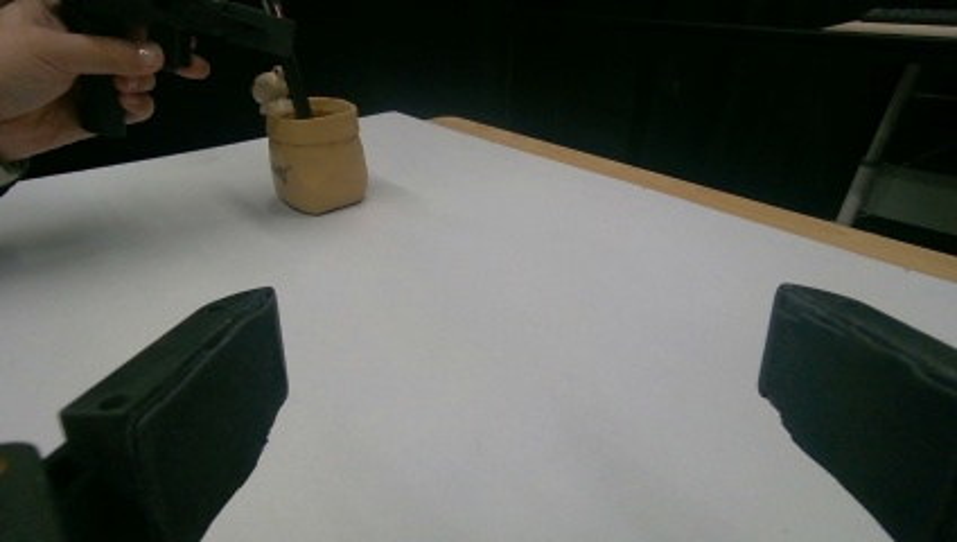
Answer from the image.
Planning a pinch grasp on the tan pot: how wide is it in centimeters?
7.1

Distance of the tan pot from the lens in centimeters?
37.7

